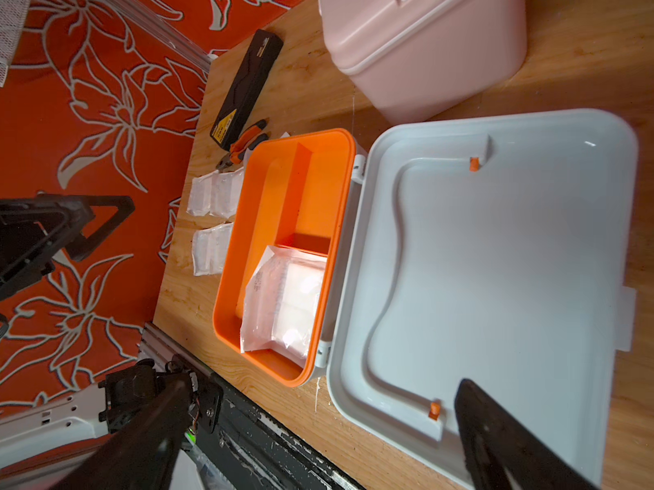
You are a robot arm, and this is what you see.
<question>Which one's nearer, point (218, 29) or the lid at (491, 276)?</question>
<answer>The lid at (491, 276)</answer>
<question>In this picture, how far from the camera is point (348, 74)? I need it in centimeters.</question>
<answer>Around 26.4 cm</answer>
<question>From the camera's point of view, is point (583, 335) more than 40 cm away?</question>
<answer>No</answer>
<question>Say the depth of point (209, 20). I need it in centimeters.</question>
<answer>Around 68.8 cm</answer>
